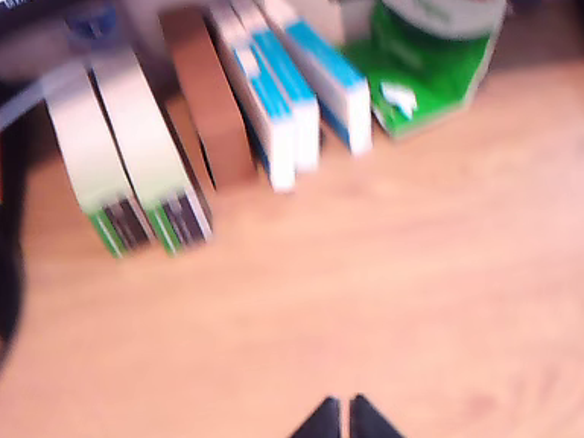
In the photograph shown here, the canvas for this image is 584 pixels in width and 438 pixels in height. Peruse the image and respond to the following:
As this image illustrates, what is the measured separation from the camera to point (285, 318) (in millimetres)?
383

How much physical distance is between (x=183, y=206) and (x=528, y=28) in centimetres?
30.3

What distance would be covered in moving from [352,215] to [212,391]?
14.1 centimetres

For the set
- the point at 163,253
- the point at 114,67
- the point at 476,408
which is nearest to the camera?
the point at 476,408

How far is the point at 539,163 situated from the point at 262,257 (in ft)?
0.60

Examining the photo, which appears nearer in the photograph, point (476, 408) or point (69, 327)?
point (476, 408)

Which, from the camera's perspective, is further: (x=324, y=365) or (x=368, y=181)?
(x=368, y=181)

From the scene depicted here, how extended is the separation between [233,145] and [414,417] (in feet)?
0.66

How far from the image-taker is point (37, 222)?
470mm

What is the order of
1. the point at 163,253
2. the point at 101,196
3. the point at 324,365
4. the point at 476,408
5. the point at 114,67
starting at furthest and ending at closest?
the point at 114,67, the point at 163,253, the point at 101,196, the point at 324,365, the point at 476,408

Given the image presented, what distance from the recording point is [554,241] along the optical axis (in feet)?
1.27

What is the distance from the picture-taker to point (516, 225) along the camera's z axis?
1.310 ft

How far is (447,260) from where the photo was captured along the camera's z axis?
1.283ft

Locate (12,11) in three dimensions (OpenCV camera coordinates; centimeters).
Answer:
(-15.0, -11.1, 39.1)

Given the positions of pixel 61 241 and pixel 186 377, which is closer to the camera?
pixel 186 377

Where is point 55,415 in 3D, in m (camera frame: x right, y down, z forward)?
(-0.125, 0.105, 0.366)

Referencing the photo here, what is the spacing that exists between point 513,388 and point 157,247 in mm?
230

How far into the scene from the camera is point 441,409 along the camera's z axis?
12.97 inches

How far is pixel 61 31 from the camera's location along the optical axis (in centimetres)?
50.5

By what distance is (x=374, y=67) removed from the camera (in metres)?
0.50

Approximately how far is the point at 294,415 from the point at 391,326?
0.237ft

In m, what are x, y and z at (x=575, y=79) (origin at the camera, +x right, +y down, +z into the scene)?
(0.196, -0.096, 0.477)

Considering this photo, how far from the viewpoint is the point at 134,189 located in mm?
403
